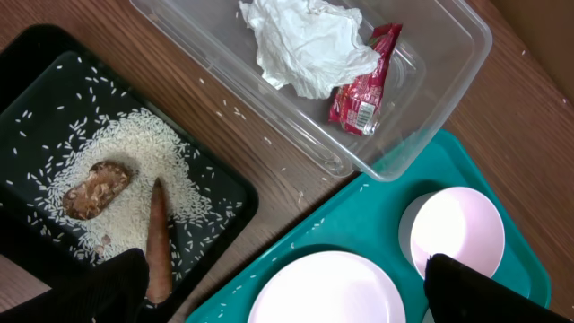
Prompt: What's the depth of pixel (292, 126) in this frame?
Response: 34.0 centimetres

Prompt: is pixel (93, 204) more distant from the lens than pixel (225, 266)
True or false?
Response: false

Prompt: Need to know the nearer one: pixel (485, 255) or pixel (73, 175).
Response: pixel (73, 175)

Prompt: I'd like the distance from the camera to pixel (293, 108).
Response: 28.5 centimetres

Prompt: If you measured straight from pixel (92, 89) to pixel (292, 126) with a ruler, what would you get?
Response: 21.5 centimetres

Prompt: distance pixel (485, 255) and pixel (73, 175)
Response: 46.9 centimetres

